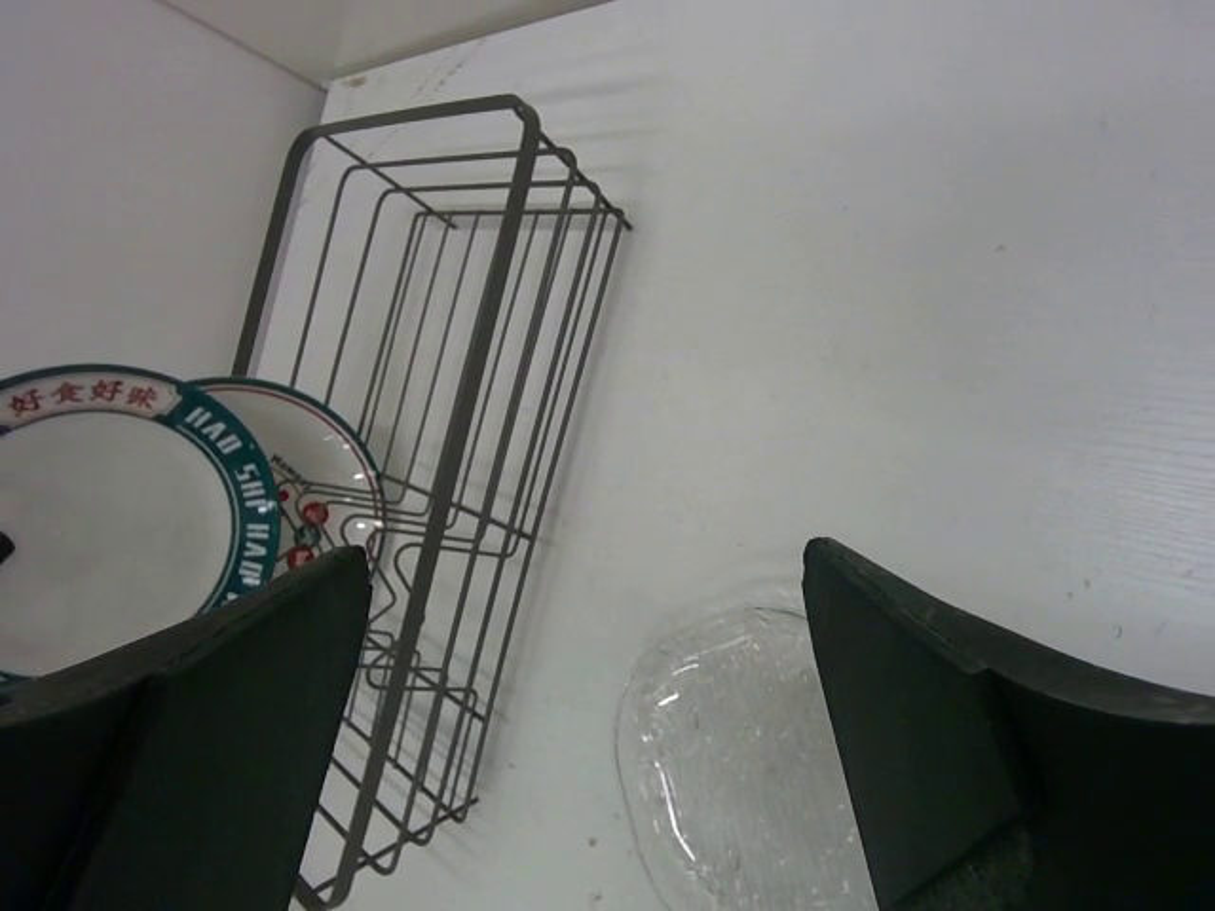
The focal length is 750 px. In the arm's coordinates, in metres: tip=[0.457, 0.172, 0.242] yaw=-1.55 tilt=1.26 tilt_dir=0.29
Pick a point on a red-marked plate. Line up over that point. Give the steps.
Red-marked plate: pixel (304, 475)
Spot straight below the gripper: (922, 618)
Offset right in the image ≈ -0.356 m
Offset up in the image ≈ 0.106 m
Image right, in the arm's axes = (cos(yaw), sin(yaw)) = (cos(-1.55), sin(-1.55)) = (0.021, -1.000)
Image up, in the arm's axes = (-sin(yaw), cos(yaw)) = (1.000, 0.021)
Move = offset right * image right + offset up * image up = -0.356 * (0.021, -1.000) + 0.106 * (1.000, 0.021) = (0.099, 0.358) m
Target = tip + move = (0.457, 0.172) + (0.099, 0.358) = (0.556, 0.530) m
Distance to move = sqrt(0.099^2 + 0.358^2) = 0.371 m
Lined up already (within 0.02 m)? 0.371 >= 0.02, so no
